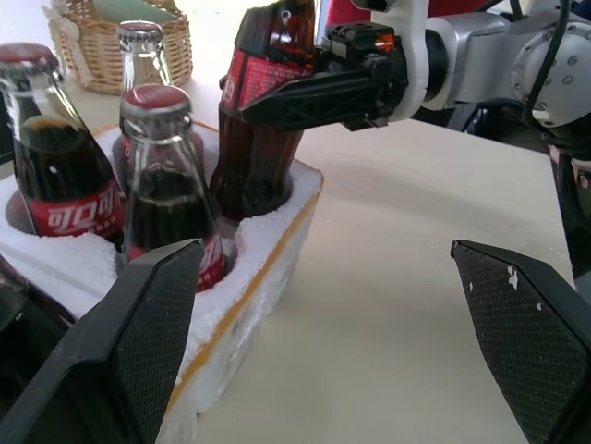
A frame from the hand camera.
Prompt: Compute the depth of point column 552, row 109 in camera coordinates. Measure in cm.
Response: 24.2 centimeters.

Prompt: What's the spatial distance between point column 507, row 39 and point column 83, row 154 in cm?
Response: 26.0 centimeters.

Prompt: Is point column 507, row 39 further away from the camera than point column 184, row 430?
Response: Yes.

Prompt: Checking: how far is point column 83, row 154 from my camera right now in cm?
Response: 19.7 centimeters.

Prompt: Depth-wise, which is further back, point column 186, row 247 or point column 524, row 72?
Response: Point column 524, row 72.

